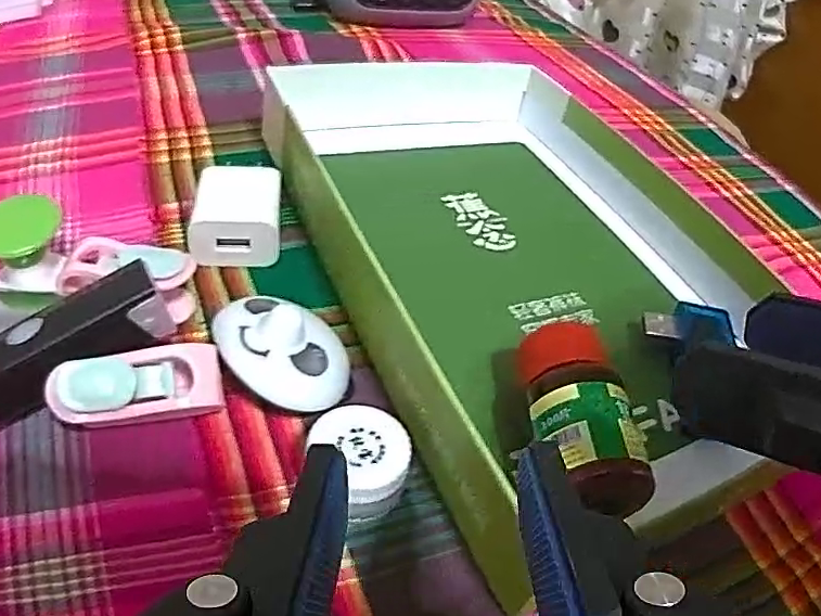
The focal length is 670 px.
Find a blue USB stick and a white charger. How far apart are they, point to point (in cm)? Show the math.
Blue USB stick: pixel (695, 321), depth ≈ 22.9 cm
White charger: pixel (236, 216), depth ≈ 23.0 cm
Offset across the image ≈ 16.9 cm
Depth offset = 23.0 - 22.9 = 0.1 cm
Distance = sqrt(offset across the image^2 + depth offset^2) = sqrt(16.9^2 + 0.1^2) = 16.9 cm
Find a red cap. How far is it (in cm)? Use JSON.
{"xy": [561, 349], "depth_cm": 19.0}
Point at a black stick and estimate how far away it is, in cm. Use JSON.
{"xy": [61, 351], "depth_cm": 16.2}
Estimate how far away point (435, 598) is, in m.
0.16
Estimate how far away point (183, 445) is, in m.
0.18
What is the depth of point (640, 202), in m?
0.29
